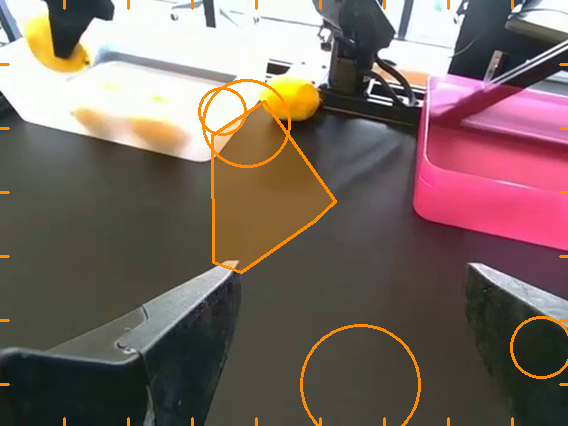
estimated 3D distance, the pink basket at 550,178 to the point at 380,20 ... 0.26 m.
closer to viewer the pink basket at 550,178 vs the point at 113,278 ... The point at 113,278.
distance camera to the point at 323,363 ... 0.26 m.
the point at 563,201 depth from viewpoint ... 0.29 m.
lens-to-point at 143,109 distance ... 0.39 m.
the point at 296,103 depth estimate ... 0.45 m.
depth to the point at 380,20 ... 0.43 m.
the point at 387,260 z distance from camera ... 0.32 m.
